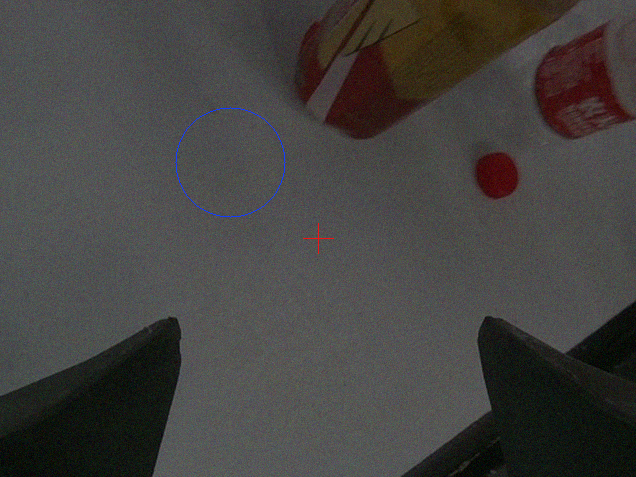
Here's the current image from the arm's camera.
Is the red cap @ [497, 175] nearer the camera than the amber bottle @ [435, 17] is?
no
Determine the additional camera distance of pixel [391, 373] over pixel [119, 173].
5.5 cm
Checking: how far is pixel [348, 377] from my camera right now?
28.9 cm
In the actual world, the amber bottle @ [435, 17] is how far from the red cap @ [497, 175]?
16.9 cm
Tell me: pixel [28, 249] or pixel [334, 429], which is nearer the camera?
pixel [28, 249]
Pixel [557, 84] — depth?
31.4 cm
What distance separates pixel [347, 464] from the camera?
28.2 cm
